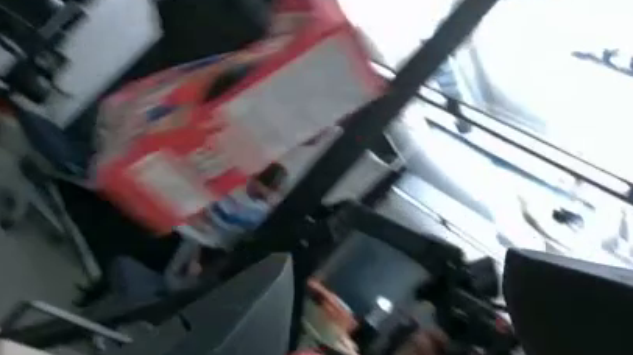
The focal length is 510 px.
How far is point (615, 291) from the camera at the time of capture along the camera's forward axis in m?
0.070

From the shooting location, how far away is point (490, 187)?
4194 mm

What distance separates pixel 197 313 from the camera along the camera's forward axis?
0.077 m

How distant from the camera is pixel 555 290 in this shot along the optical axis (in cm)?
8.0

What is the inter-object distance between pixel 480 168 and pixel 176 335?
442.7 cm

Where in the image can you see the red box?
(239, 106)

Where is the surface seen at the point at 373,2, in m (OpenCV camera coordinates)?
(0.416, -1.269, 3.660)

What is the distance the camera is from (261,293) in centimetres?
8.5

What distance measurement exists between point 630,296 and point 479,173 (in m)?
4.407

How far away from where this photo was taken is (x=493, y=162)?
13.865 feet

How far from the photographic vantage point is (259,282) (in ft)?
0.294

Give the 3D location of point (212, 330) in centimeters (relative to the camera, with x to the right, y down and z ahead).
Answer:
(-1.4, 2.1, 7.1)

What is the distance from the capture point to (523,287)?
9.3 centimetres
